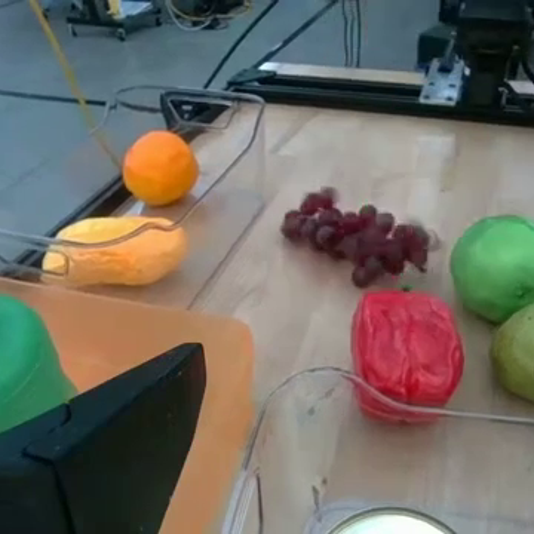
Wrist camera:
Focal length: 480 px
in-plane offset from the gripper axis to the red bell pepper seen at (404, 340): 3.7 centimeters to the right / 8.0 centimeters down.
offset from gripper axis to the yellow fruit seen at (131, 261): 16.2 centimeters to the left / 6.5 centimeters down.
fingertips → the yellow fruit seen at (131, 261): 31.2 centimeters.
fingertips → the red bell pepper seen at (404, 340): 18.1 centimeters.
